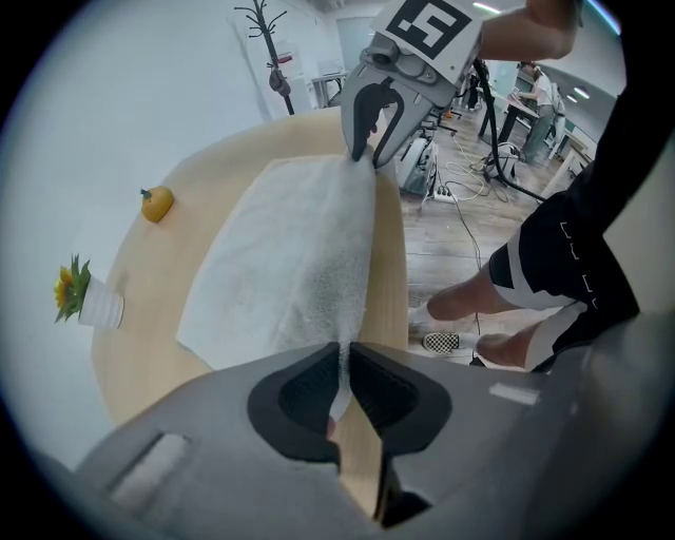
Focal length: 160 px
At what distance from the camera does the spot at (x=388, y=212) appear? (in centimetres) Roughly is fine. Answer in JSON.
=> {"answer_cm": 15}
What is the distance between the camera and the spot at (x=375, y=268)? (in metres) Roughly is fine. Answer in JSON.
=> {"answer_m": 0.13}
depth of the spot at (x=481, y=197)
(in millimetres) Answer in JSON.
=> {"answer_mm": 969}
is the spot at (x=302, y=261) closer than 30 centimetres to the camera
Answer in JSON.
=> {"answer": true}
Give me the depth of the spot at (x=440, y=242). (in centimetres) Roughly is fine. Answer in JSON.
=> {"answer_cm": 90}
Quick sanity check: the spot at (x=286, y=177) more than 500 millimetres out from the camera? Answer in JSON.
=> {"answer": false}
